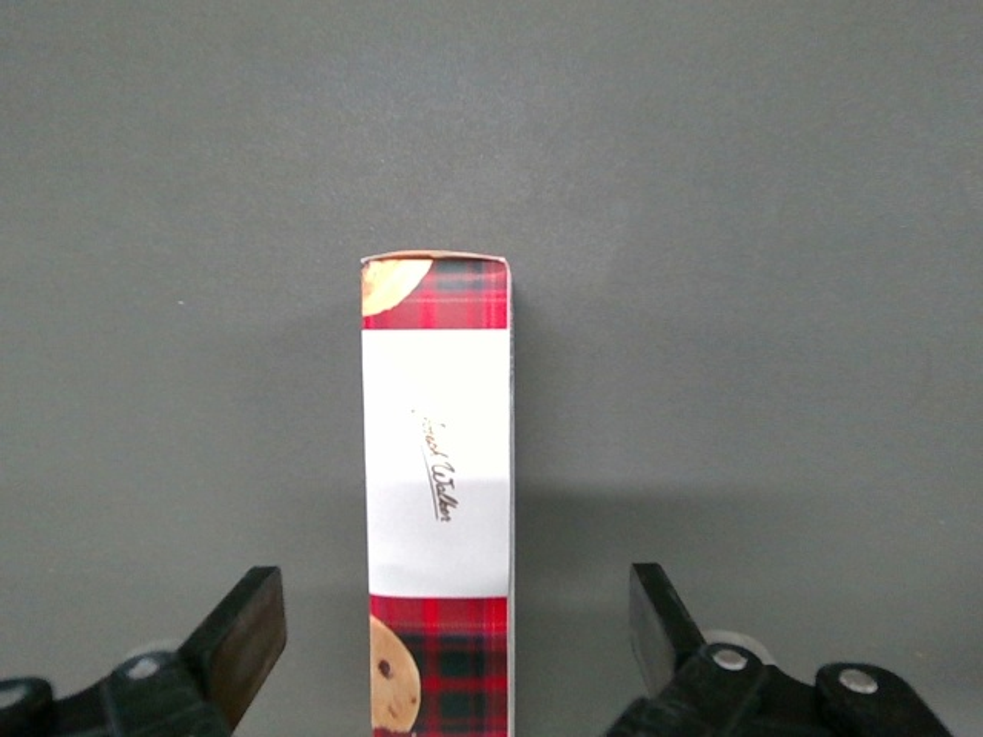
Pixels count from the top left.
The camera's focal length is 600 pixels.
**Question:** The red cookie box at (435, 492) within 50 mm of the fingers' ends? (yes/no)
**Answer:** yes

